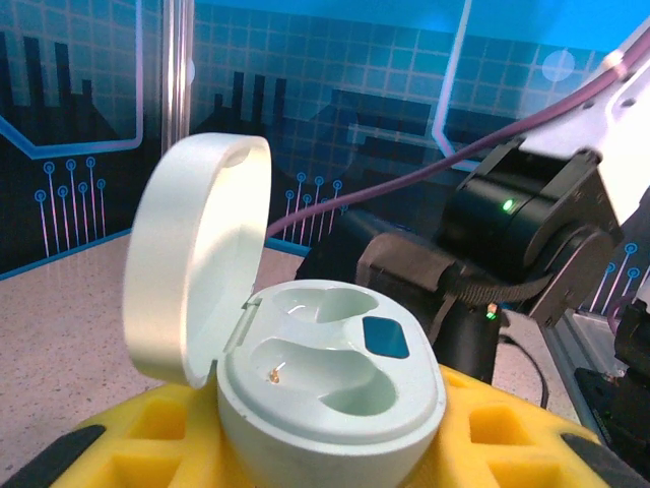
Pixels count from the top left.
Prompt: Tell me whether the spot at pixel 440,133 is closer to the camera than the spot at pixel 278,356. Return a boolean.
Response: False

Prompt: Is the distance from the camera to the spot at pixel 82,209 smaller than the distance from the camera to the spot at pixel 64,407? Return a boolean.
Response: False

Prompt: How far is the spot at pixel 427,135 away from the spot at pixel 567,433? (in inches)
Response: About 26.1in.

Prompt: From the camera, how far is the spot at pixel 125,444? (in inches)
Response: About 2.2in.

